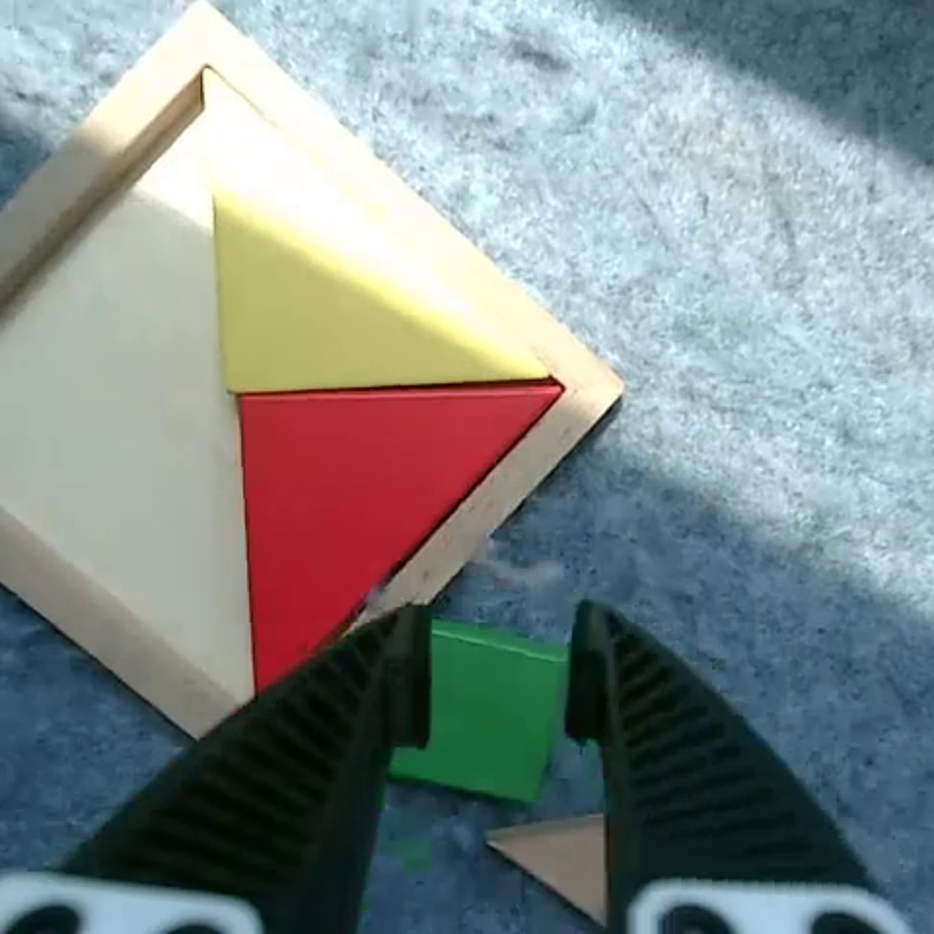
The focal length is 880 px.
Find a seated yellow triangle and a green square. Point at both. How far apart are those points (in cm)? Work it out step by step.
Seated yellow triangle: pixel (331, 306), depth ≈ 18.4 cm
Green square: pixel (499, 682), depth ≈ 18.9 cm
Gap in the image plane ≈ 8.7 cm
Depth gap = 18.9 − 18.4 = 0.5 cm
Straight-line distance = √(gap in the image plane² + depth gap²) = √(8.7² + 0.5²) = 8.7 cm
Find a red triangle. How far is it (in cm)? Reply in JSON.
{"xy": [353, 475], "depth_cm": 18.5}
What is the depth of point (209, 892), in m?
0.075
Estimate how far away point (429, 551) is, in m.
0.187
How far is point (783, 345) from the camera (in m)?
0.198
